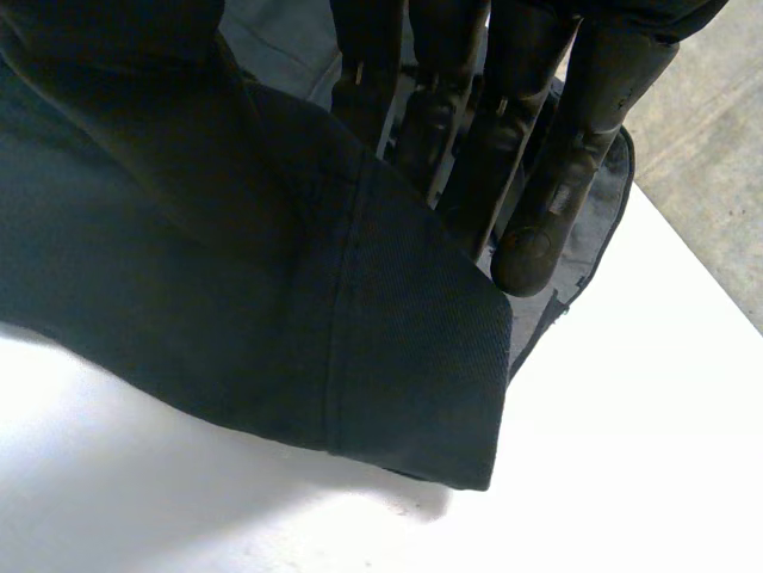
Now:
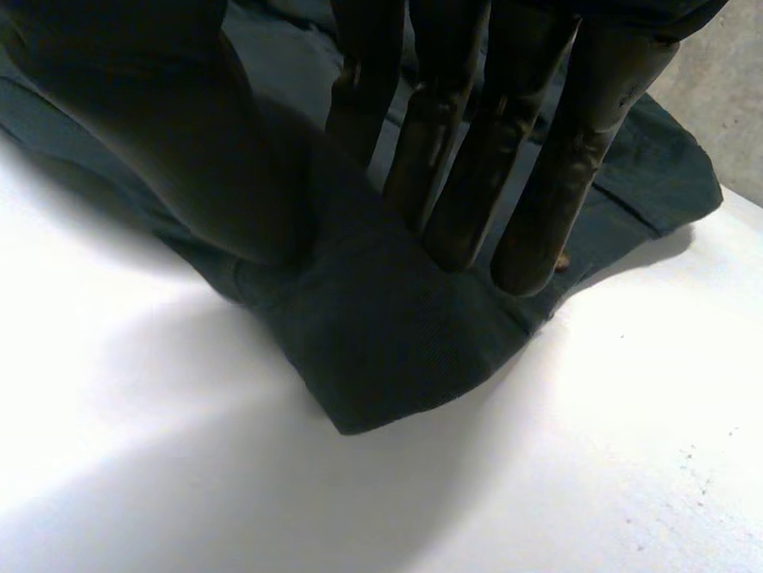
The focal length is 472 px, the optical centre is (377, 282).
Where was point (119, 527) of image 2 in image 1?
out of view
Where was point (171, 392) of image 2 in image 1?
out of view
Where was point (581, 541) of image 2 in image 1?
[174, 556]
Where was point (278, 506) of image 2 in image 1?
out of view
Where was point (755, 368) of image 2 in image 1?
[577, 452]
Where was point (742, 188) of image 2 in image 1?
[725, 281]
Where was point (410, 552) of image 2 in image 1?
out of view
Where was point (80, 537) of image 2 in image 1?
out of view
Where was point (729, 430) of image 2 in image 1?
[483, 503]
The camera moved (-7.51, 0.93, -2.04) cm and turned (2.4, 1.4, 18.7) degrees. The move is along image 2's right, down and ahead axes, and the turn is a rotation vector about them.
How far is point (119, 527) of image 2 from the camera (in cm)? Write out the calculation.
Same point in image 1: out of view, so can't triangulate
Estimated depth ~ 9.6 cm
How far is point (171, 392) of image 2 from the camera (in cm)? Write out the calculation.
Same point in image 1: out of view, so can't triangulate
Estimated depth ~ 11.8 cm
